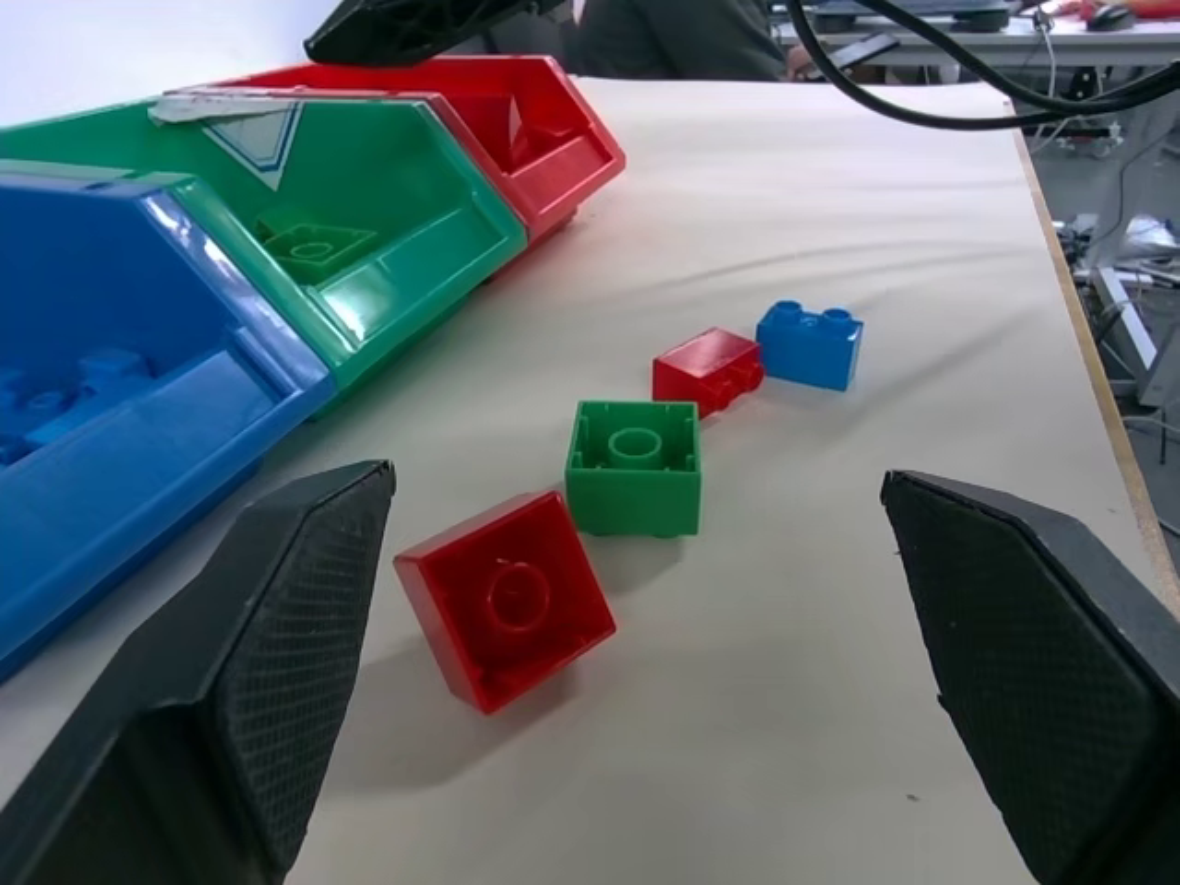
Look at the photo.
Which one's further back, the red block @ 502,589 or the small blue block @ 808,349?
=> the small blue block
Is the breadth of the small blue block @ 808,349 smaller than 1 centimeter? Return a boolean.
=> false
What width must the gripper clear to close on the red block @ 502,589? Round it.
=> ~4 centimeters
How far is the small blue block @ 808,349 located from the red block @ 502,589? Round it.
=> ~15 centimeters
